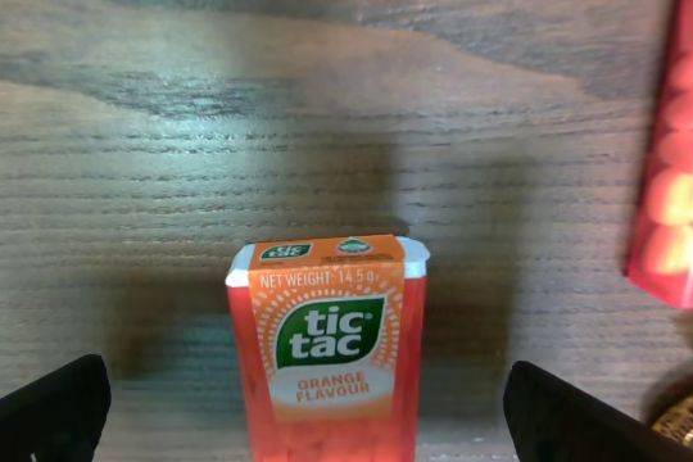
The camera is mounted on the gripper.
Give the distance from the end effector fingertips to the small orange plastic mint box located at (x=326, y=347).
I'd put it at 2.1 cm.
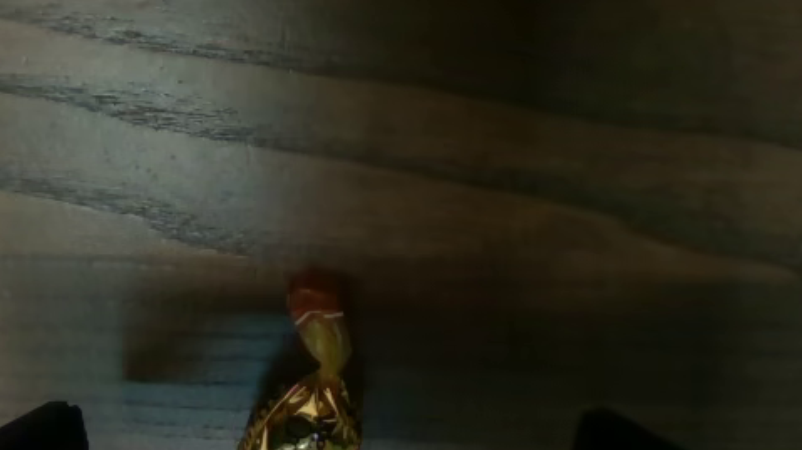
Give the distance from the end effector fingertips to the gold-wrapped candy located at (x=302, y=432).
I'd put it at 0.7 cm.
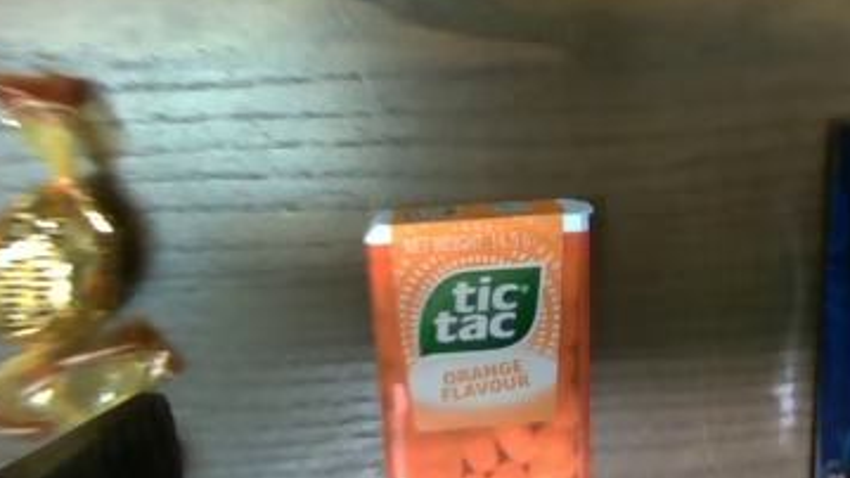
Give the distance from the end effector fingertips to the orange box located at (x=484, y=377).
I'd put it at 3.4 cm.
